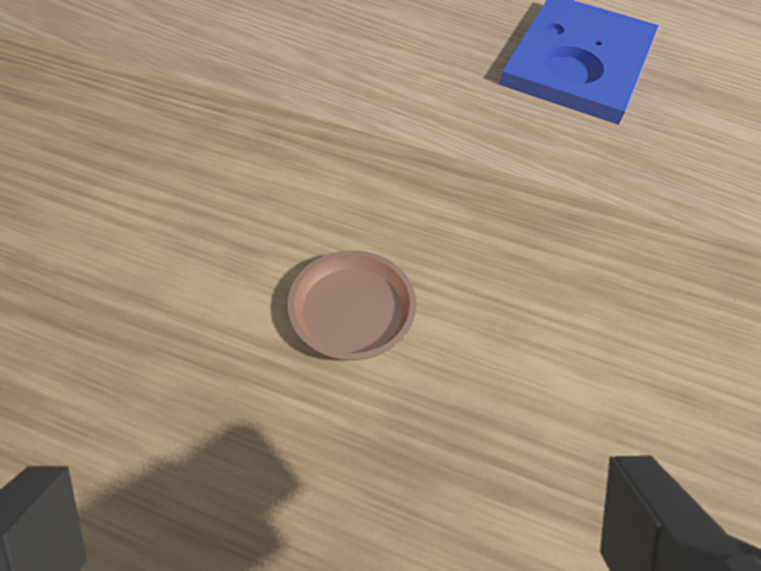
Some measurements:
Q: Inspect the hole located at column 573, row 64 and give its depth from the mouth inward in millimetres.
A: 7 millimetres
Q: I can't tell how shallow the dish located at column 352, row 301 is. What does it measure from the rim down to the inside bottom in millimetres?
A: 6 millimetres
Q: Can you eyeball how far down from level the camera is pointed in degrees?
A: 56 degrees
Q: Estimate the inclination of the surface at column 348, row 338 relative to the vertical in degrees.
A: 90 degrees
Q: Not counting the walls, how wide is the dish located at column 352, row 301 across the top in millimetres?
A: 47 millimetres
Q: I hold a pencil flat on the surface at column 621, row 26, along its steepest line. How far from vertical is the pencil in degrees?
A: 90 degrees
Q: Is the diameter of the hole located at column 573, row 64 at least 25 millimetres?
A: yes
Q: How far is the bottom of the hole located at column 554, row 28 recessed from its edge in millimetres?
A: 3 millimetres
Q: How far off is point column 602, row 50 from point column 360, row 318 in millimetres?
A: 231 millimetres
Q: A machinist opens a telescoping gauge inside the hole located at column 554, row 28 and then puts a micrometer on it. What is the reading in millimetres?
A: 13 millimetres
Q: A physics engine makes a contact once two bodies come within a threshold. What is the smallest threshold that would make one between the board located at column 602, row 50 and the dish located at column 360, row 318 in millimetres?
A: 150 millimetres
